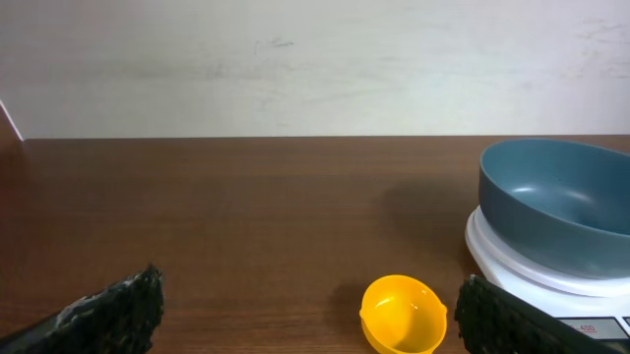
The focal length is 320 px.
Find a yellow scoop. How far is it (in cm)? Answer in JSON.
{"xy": [403, 314], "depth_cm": 26.8}
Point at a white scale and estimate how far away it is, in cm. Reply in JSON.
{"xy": [532, 292], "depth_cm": 27.4}
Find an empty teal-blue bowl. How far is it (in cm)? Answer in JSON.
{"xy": [556, 205], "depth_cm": 35.3}
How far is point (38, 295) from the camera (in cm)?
30.0
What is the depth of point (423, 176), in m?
0.493
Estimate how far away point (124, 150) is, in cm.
57.4
